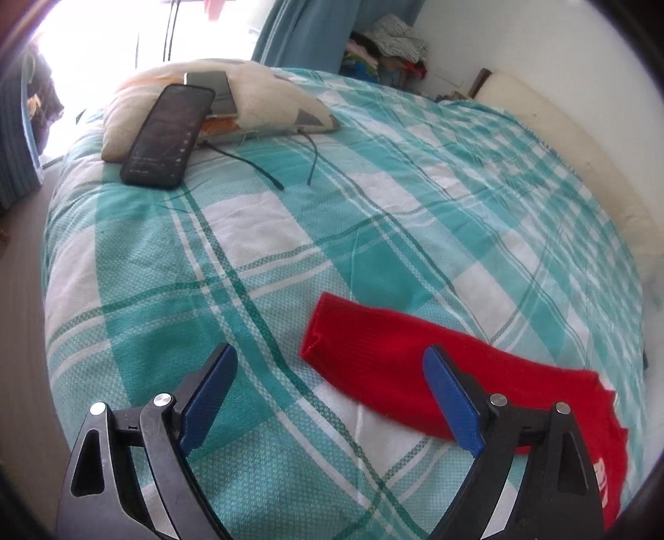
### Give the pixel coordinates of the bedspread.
(x=291, y=233)

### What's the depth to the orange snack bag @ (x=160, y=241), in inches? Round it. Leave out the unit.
orange snack bag not visible

